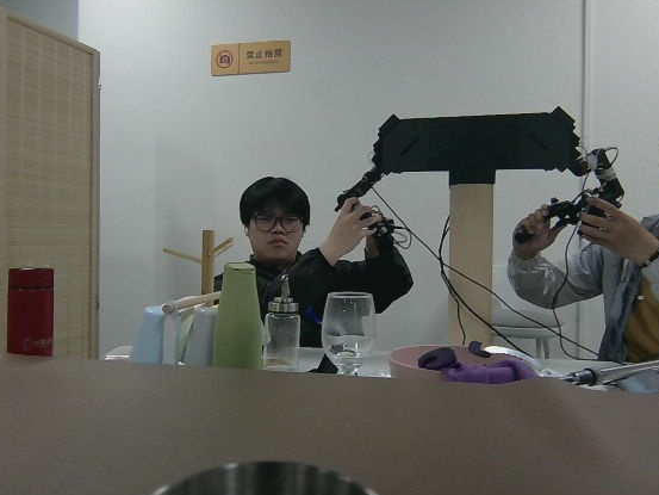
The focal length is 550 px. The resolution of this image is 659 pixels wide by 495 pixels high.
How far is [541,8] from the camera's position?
2.421 metres

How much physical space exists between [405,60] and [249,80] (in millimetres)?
741

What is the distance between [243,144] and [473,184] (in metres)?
1.643

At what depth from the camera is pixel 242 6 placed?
8.711 feet

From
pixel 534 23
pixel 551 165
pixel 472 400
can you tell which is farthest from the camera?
pixel 534 23

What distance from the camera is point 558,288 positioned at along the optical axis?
1.541 metres

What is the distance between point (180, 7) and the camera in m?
2.712

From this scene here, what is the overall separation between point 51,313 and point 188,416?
17.42 inches

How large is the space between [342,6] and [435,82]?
564 millimetres

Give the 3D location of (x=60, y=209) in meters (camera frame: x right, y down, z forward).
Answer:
(-0.879, -0.125, 1.788)

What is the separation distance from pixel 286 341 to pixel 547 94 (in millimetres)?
1993

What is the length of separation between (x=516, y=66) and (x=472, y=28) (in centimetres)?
25.9

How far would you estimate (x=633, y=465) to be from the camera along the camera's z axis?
0.414 meters

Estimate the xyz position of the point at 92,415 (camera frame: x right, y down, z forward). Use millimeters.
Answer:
(-223, 158, 515)

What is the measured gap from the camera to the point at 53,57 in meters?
1.750

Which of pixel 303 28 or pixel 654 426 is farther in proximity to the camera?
pixel 303 28

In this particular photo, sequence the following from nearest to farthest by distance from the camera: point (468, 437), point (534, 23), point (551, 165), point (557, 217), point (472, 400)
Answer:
point (468, 437) → point (472, 400) → point (551, 165) → point (557, 217) → point (534, 23)

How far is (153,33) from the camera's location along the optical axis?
273.9 centimetres

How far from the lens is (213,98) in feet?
8.802

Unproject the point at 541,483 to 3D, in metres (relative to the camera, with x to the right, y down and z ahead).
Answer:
(0.145, 0.162, 0.383)

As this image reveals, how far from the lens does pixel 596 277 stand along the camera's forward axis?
1.536 m

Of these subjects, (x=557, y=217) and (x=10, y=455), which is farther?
(x=557, y=217)
